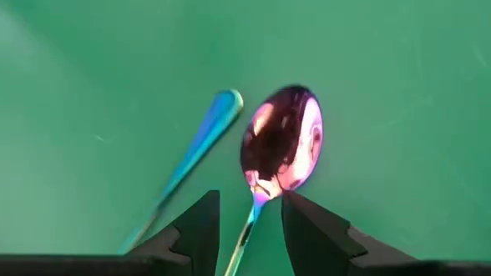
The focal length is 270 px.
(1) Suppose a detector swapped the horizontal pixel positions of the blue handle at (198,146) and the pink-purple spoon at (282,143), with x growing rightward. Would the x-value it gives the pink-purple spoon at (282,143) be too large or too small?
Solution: too small
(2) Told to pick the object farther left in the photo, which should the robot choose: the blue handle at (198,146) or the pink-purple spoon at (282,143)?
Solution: the blue handle
